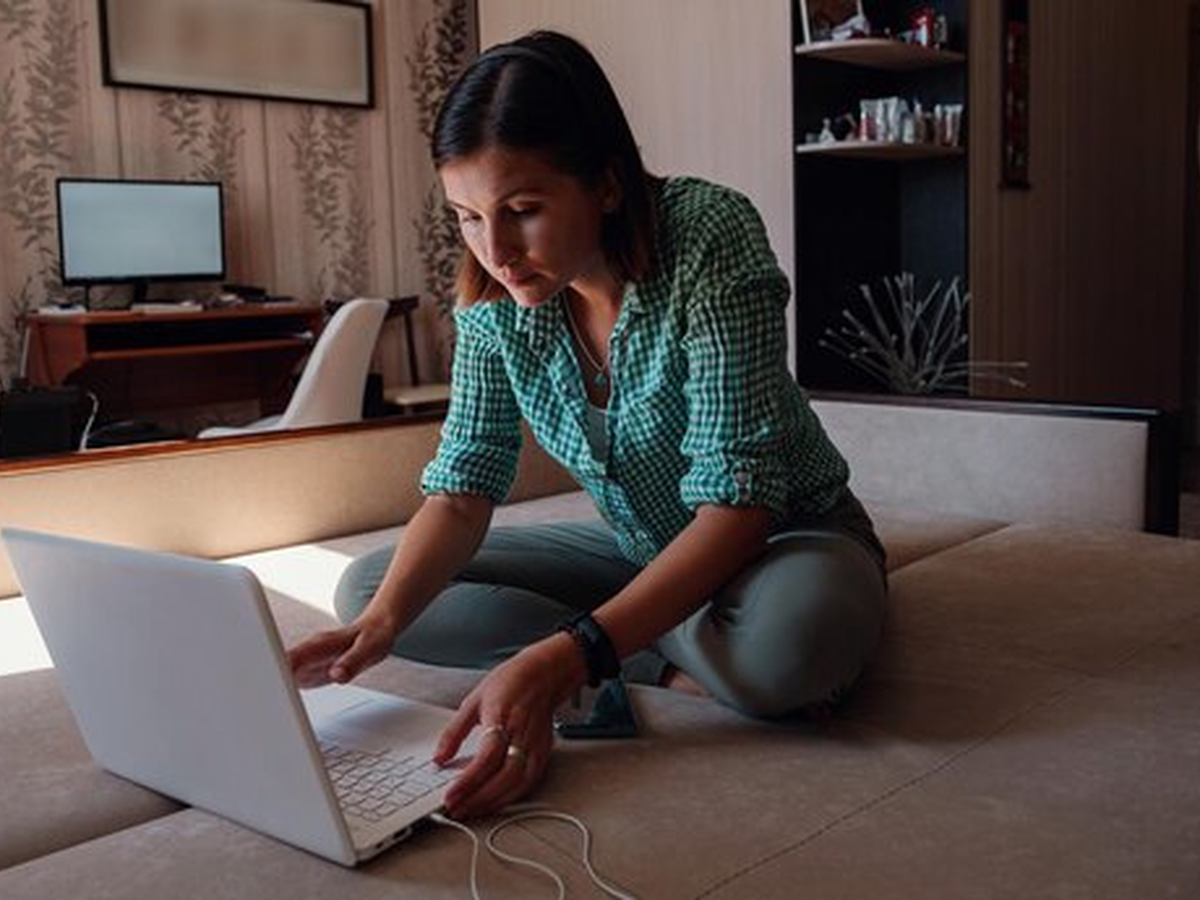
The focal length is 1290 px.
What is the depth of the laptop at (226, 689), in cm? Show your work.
Edge pixels: (25, 600), (457, 771)
Real size ≈ 36.6 cm
Size in the image = √((457 − 25)² + (771 − 600)²) = 465 px
Distance from the camera = focal length × real size / size in the image = 1290 × 36.6 / 465 = 101.5 cm
